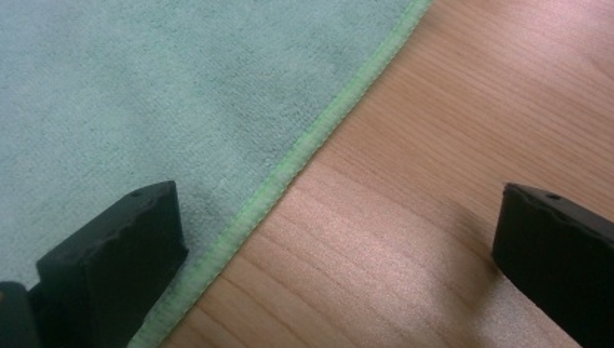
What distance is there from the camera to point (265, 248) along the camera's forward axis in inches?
3.85

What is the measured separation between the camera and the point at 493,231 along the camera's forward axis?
101 mm

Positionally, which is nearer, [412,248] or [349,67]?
[412,248]

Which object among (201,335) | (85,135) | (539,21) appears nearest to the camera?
(201,335)

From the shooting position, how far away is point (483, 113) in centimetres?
11.8

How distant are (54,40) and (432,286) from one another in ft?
0.53

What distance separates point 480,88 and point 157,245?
12.2 centimetres

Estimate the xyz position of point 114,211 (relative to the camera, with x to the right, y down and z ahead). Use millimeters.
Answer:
(-41, 8, 68)

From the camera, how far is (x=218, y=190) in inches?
4.08

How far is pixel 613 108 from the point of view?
120mm

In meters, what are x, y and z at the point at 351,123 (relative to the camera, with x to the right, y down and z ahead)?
(0.016, -0.018, 0.115)

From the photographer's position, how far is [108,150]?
0.357 ft

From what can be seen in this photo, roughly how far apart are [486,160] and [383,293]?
58 millimetres

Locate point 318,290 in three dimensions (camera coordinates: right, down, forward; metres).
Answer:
(0.003, 0.034, 0.093)

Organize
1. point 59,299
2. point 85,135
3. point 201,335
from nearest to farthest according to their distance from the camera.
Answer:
1. point 59,299
2. point 201,335
3. point 85,135

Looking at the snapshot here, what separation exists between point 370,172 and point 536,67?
0.08 meters

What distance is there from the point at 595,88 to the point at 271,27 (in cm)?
12.9

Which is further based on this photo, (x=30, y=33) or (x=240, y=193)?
(x=30, y=33)

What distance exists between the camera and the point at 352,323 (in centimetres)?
9.0

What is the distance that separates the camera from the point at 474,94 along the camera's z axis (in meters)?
0.12

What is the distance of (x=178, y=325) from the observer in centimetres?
8.9

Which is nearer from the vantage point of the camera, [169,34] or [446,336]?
[446,336]
